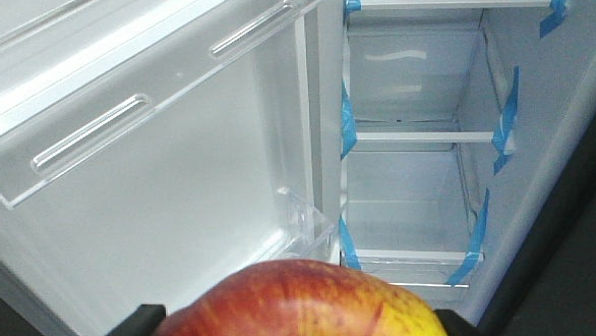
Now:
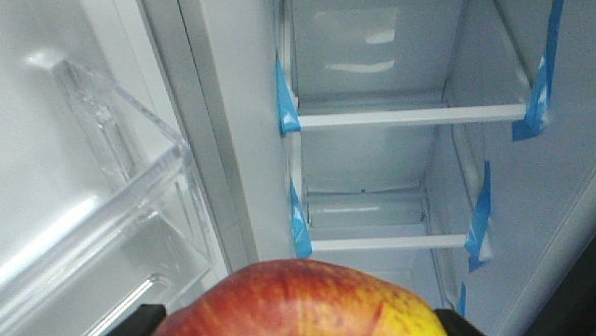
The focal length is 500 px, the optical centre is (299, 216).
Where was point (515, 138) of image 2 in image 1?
[541, 35]
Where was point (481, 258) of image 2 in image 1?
[506, 151]
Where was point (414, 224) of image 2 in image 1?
[444, 150]
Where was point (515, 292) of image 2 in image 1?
[533, 171]
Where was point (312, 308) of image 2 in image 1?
moved
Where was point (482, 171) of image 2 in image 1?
[511, 77]
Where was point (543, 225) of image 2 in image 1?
[561, 99]
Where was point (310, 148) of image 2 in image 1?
[354, 72]
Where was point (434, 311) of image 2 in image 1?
on the gripper
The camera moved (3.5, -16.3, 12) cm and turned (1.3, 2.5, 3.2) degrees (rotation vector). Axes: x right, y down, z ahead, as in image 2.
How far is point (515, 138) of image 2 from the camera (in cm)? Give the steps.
Same point in image 1: (541, 35)
Lens distortion: small
With the camera's turn undone = (541, 35) rotated by (-1.3, -2.5, -3.2) degrees = (503, 39)
Shift in y = 39 − 138 = -99 px
Pixels from centre = 39 − 216 = -177 px
Depth = (focal length × move down − pixels from centre × move ahead) / shift = (500 × (-16.3) − (-177) × 12) / (-99) = (-8150 − (-2124)) / (-99) = -6026 / (-99) = 60.9 cm
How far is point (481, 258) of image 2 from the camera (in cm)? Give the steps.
Same point in image 1: (506, 151)
Lens distortion: small
With the camera's turn undone = (506, 151) rotated by (-1.3, -2.5, -3.2) degrees = (477, 153)
Shift in y = 153 − 258 = -105 px
Pixels from centre = 153 − 216 = -63 px
Depth = (focal length × move down − pixels from centre × move ahead) / shift = (500 × (-16.3) − (-63) × 12) / (-105) = (-8150 − (-756)) / (-105) = -7394 / (-105) = 70.4 cm
